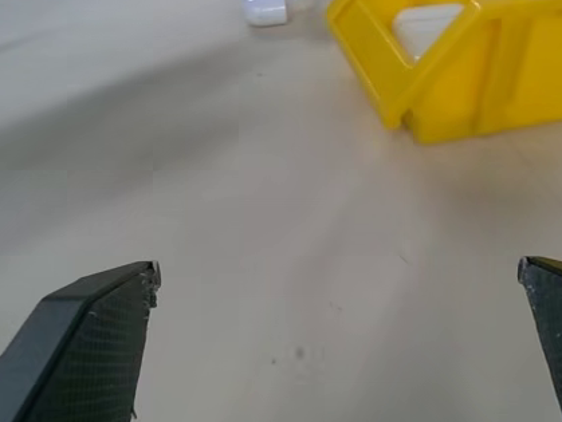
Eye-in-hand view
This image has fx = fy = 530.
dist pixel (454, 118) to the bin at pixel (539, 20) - 5.6 centimeters.
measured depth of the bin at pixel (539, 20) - 22.4 centimeters.
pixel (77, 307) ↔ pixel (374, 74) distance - 23.5 centimeters.
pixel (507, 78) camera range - 24.2 centimeters.
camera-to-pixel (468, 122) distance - 25.9 centimeters.
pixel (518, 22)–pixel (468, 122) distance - 5.4 centimeters.
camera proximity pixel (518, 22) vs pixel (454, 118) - Pixel (518, 22).
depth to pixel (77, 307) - 7.4 centimeters.
